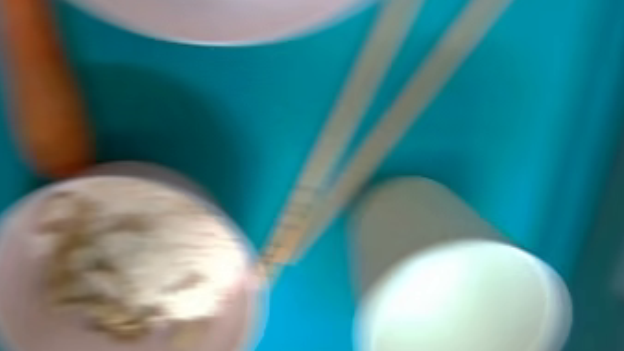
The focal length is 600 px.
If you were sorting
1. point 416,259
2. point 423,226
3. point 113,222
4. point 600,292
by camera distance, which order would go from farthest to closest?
point 600,292, point 113,222, point 423,226, point 416,259

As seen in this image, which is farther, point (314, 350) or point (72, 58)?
point (314, 350)

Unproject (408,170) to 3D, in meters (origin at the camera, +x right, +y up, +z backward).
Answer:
(0.047, 0.002, -0.297)

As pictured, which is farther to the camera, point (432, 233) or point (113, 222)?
point (113, 222)

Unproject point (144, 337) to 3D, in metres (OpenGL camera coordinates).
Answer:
(-0.085, -0.082, -0.297)

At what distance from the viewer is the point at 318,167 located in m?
0.288

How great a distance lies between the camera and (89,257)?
26.9cm

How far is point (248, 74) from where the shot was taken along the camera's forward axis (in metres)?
0.267

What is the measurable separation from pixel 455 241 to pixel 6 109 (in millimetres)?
200

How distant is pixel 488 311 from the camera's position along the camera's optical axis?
24.3cm

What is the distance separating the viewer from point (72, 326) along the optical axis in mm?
287

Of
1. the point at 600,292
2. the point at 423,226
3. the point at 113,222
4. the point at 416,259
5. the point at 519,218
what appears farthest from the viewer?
the point at 519,218

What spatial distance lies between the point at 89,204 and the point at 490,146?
0.191 meters

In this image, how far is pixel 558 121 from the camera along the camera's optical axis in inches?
11.62

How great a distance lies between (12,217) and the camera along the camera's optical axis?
0.763 ft

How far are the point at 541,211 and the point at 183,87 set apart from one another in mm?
189

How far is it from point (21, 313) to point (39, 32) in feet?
0.417

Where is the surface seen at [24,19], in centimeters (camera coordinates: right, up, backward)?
(-11.2, 6.1, -22.8)

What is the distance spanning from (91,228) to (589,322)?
242 millimetres

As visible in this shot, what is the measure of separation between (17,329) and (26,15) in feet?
0.456

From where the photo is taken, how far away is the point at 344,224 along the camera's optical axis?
0.303 meters

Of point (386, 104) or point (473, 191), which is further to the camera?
point (473, 191)

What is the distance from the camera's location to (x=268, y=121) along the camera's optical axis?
27.7 cm
